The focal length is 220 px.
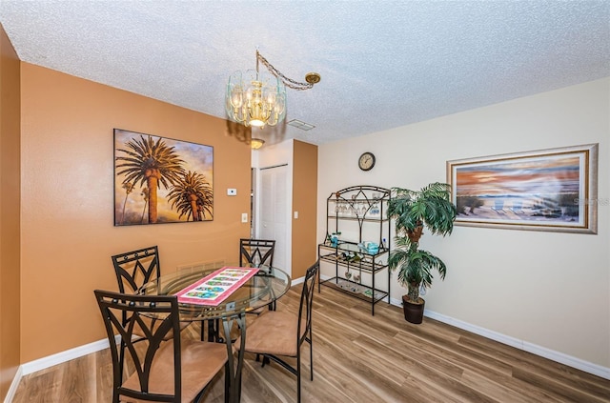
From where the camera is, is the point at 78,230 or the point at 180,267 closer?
the point at 78,230

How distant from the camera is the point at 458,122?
274 cm

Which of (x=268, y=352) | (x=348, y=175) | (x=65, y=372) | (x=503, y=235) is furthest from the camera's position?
(x=348, y=175)

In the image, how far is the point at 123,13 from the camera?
1347mm

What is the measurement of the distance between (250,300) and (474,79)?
8.80 feet

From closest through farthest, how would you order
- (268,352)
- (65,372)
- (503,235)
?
(268,352) < (65,372) < (503,235)

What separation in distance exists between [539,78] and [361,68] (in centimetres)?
160

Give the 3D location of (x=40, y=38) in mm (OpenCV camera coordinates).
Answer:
(-1860, -1146, 1573)

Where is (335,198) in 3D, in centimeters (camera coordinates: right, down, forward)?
(56, -5, 407)

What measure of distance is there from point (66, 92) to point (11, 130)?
571 millimetres

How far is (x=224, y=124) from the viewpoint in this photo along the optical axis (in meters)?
3.05

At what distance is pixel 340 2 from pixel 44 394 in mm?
3388

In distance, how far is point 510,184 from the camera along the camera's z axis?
7.83 ft

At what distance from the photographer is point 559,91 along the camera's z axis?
2135mm

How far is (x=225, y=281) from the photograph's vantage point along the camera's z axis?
76.6 inches

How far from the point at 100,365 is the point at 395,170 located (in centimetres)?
394

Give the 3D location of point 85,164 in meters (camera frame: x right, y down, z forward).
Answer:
(-2.08, -0.35, 2.12)

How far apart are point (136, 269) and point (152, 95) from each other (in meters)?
1.84

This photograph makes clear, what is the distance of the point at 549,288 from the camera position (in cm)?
218

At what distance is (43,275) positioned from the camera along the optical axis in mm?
1939

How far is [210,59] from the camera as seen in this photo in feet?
5.83

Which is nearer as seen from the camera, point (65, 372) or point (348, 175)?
point (65, 372)

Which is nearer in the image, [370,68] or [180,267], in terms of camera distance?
[370,68]
